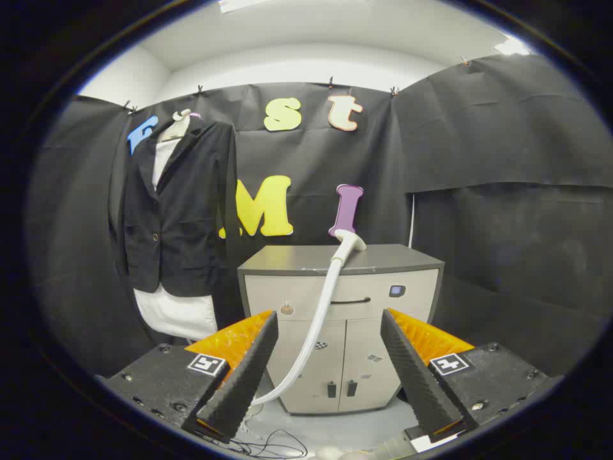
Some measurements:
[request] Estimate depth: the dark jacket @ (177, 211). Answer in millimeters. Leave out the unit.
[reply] 511
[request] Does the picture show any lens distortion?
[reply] Yes, strong fisheye distortion
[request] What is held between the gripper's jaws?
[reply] Nothing clearly; the jaws look open
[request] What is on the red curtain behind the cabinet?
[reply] The curtain behind the cabinet is black, not red, and it has colourful letters on it.
